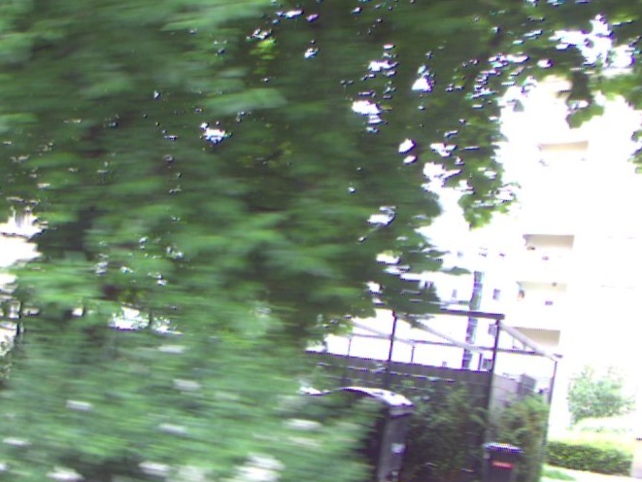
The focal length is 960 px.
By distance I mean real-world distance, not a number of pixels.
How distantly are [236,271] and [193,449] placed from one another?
2.59 feet

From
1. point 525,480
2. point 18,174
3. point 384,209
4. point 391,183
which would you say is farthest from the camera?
point 525,480

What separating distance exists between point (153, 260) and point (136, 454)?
815 mm

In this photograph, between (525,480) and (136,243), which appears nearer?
(136,243)

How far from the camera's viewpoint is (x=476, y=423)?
16.6 metres

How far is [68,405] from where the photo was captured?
341 centimetres

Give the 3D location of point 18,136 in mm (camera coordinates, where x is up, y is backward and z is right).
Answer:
(388, -3513, -1114)

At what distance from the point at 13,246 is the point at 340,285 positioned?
1.43m

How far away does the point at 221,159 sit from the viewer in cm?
447

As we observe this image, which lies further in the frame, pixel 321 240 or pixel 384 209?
pixel 384 209

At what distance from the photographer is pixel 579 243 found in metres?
59.2

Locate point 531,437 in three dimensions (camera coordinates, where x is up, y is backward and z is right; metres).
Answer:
(-3.13, -16.71, 3.37)

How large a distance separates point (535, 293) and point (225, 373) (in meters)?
59.6

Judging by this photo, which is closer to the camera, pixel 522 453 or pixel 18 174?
pixel 18 174

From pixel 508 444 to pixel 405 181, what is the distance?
12.3 metres

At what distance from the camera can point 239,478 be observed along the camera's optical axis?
3.04 metres

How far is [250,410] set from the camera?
3.26 metres

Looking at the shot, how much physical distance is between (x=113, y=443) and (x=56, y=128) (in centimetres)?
124

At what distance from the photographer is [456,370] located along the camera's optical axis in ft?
55.5

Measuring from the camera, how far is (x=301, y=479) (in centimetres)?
311

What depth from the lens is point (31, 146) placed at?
361 centimetres

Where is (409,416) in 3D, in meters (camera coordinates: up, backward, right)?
(-2.65, -15.58, 1.35)

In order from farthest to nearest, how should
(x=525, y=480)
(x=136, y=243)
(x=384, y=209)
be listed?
1. (x=525, y=480)
2. (x=384, y=209)
3. (x=136, y=243)
